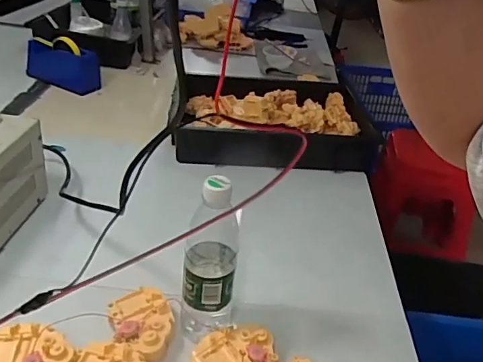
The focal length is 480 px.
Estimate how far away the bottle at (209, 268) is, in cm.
57.4
